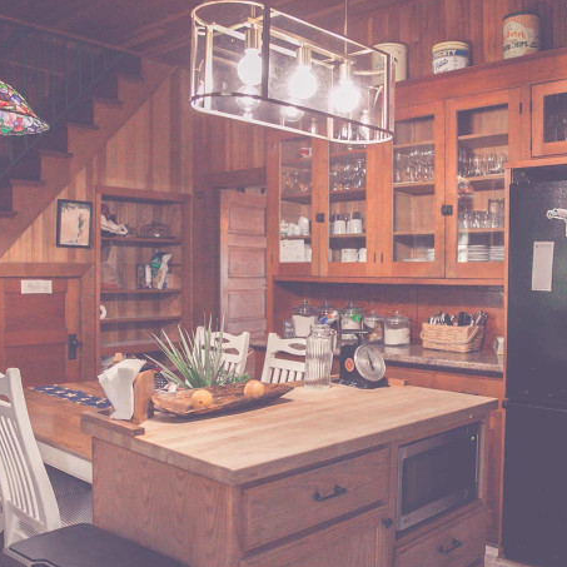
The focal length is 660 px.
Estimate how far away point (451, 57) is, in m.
3.707
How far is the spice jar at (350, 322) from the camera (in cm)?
414.1
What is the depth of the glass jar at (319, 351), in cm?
249.8
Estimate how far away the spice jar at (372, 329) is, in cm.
417.6
